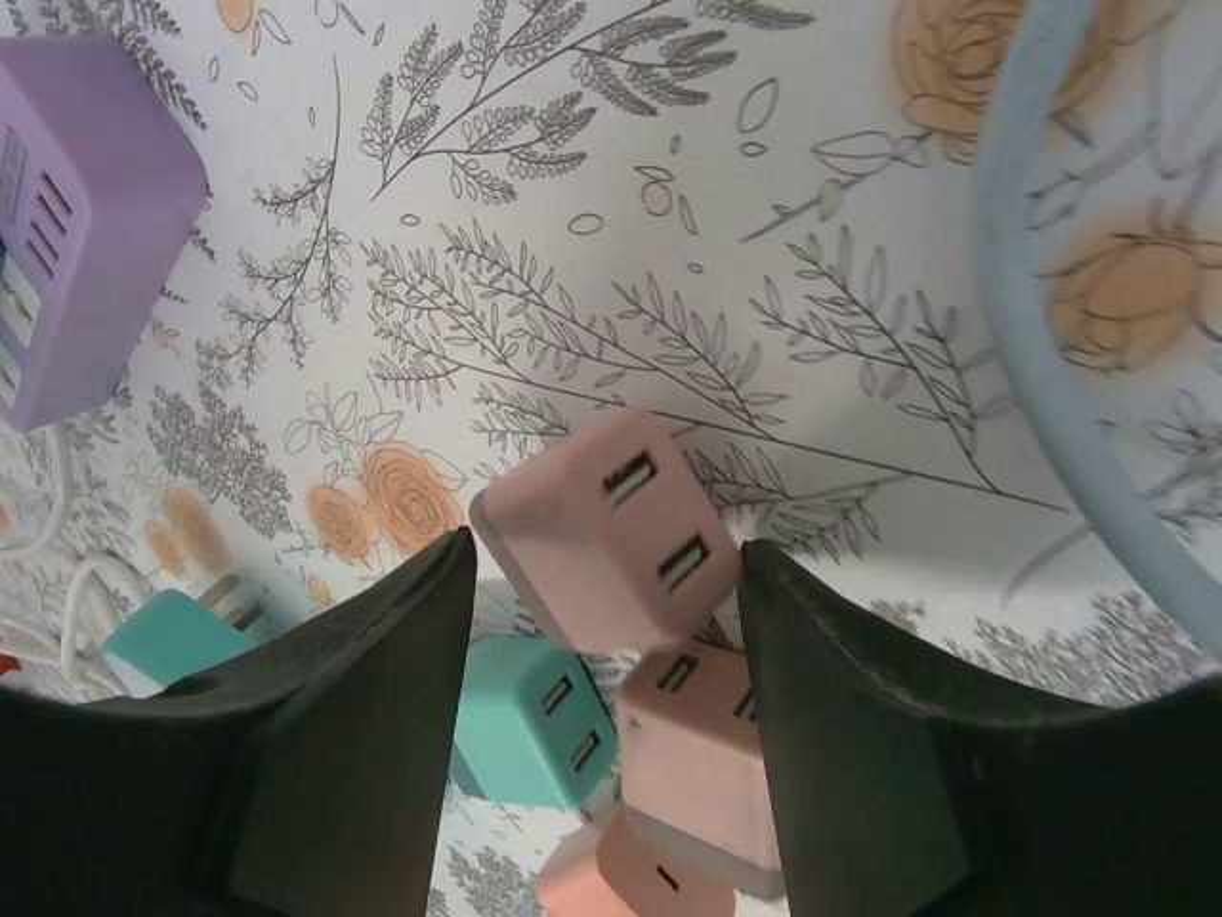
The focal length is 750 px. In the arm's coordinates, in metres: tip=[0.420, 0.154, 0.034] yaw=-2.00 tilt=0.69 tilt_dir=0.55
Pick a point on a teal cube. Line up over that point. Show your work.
Teal cube: at (531, 736)
Going straight down, the gripper lands at: (606, 552)
Offset right in the image ≈ -0.020 m
Offset up in the image ≈ -0.062 m
Image right, in the arm's axes = (cos(yaw), sin(yaw)) = (cos(-2.00), sin(-2.00)) = (-0.416, -0.909)
Image up, in the arm's axes = (-sin(yaw), cos(yaw)) = (0.909, -0.416)
Move = offset right * image right + offset up * image up = -0.020 * (-0.416, -0.909) + (-0.062) * (0.909, -0.416) = (-0.048, 0.044) m
Goal = tip + move = (0.420, 0.154) + (-0.048, 0.044) = (0.372, 0.198) m
Distance to move = sqrt((-0.048)^2 + 0.044^2) = 0.065 m
Already lined up (within 0.02 m)? 0.065 >= 0.02, so no
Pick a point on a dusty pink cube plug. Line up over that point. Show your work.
Dusty pink cube plug: at (602, 507)
Going straight down, the gripper lands at: (606, 552)
Offset right in the image ≈ 0.007 m
Offset up in the image ≈ 0.019 m
Image right, in the arm's axes = (cos(yaw), sin(yaw)) = (cos(-2.00), sin(-2.00)) = (-0.416, -0.909)
Image up, in the arm's axes = (-sin(yaw), cos(yaw)) = (0.909, -0.416)
Move = offset right * image right + offset up * image up = 0.007 * (-0.416, -0.909) + 0.019 * (0.909, -0.416) = (0.014, -0.014) m
Goal = tip + move = (0.420, 0.154) + (0.014, -0.014) = (0.434, 0.140) m
Distance to move = sqrt(0.014^2 + (-0.014)^2) = 0.01980 m
Already lined up (within 0.02 m)? 0.01980 < 0.02, so yes
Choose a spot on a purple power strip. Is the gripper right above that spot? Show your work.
Purple power strip: at (77, 230)
Going straight down, the gripper lands at: (606, 552)
Offset right in the image ≈ -0.151 m
Offset up in the image ≈ 0.049 m
Image right, in the arm's axes = (cos(yaw), sin(yaw)) = (cos(-2.00), sin(-2.00)) = (-0.416, -0.909)
Image up, in the arm's axes = (-sin(yaw), cos(yaw)) = (0.909, -0.416)
Move = offset right * image right + offset up * image up = -0.151 * (-0.416, -0.909) + 0.049 * (0.909, -0.416) = (0.107, 0.117) m
Goal = tip + move = (0.420, 0.154) + (0.107, 0.117) = (0.527, 0.271) m
Distance to move = sqrt(0.107^2 + 0.117^2) = 0.159 m
Lined up (within 0.02 m)? 0.159 >= 0.02, so no
